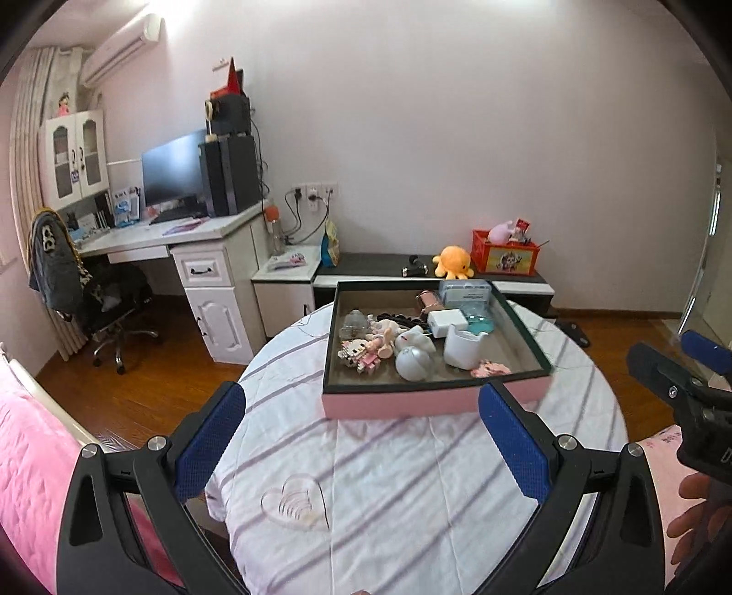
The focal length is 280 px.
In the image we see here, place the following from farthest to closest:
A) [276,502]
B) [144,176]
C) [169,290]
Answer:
[169,290], [144,176], [276,502]

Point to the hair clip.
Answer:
[394,317]

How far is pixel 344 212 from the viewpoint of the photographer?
1.45 meters

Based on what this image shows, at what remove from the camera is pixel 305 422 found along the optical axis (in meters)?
0.30

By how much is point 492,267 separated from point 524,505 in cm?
127.1

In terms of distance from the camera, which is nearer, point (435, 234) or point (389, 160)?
point (389, 160)

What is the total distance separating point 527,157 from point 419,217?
2.362 feet

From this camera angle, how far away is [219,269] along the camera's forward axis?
1.07m

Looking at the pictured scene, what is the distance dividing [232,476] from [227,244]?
99.7 centimetres

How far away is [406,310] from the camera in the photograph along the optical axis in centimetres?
49.5

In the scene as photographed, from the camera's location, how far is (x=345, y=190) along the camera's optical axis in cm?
138.8

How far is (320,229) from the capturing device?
1.49 meters

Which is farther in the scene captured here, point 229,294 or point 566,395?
point 229,294

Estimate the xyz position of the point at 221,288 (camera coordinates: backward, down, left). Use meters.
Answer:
(-1.119, -0.056, 0.598)

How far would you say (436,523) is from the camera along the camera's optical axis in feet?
0.64

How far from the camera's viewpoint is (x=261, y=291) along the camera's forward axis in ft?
4.25

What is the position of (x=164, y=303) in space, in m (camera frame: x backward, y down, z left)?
(-1.872, 0.014, 1.567)

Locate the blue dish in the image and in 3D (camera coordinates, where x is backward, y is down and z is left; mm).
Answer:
(478, 323), at (-450, 37, -204)

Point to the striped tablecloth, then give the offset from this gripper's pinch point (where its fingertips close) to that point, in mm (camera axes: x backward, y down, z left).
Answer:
(412,481), offset (-107, 145, -54)

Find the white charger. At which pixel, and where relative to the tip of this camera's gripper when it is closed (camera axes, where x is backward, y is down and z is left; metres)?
[445, 323], offset (-0.262, -0.003, -0.124)

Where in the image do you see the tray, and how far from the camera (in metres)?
(435, 405), 0.299 metres

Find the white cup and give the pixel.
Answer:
[462, 350]

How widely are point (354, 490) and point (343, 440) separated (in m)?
0.06
